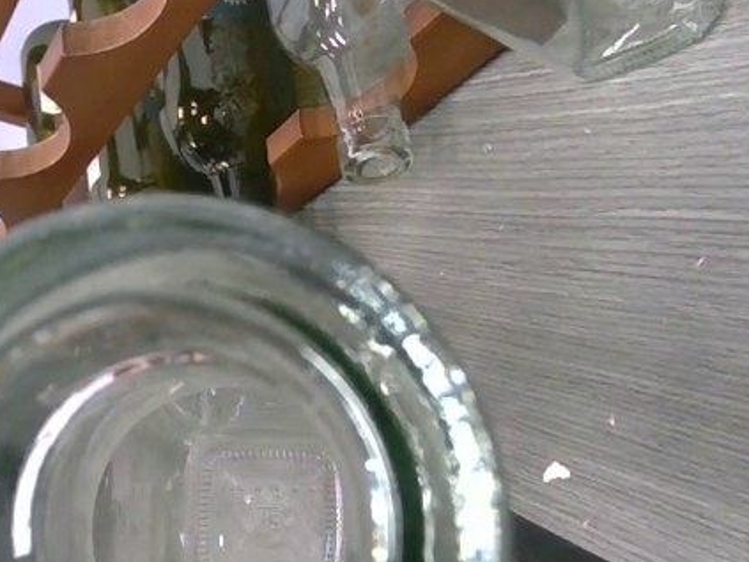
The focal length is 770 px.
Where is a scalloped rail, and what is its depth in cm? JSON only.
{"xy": [108, 54], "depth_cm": 28.5}
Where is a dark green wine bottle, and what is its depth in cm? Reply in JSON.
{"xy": [138, 165], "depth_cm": 45.5}
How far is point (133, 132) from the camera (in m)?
0.456
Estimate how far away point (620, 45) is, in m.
0.256
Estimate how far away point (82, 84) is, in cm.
30.0
